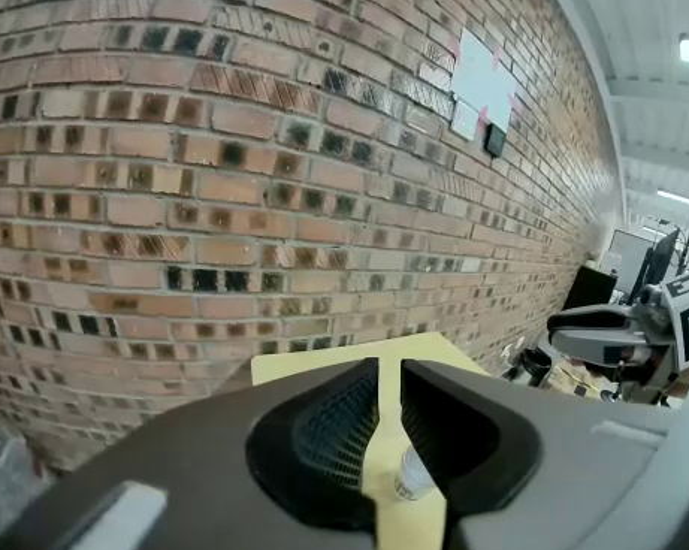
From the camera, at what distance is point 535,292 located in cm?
114.1

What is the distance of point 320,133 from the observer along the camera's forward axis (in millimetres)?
387

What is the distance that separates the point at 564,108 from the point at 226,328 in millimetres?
1615

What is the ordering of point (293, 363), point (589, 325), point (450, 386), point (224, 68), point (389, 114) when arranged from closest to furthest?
point (450, 386) < point (589, 325) < point (224, 68) < point (389, 114) < point (293, 363)

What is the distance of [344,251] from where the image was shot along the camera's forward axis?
1.691 feet

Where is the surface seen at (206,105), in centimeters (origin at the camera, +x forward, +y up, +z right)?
(30.0, 27.5, -24.5)

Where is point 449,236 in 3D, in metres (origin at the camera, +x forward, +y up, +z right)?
(0.624, 0.114, 0.314)

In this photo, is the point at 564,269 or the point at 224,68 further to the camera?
the point at 564,269

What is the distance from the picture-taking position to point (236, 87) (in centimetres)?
30.2

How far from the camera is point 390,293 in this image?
624mm

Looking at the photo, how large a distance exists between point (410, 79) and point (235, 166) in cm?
41.7

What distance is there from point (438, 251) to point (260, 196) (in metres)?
0.501

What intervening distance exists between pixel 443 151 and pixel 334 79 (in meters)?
0.323

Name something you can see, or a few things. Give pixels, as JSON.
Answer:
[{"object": "white cup", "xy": [413, 474]}]

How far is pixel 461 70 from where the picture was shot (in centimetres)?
40.2

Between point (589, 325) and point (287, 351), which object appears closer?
point (589, 325)

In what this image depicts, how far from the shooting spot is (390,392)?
49.4cm

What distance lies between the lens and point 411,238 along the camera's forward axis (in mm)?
573
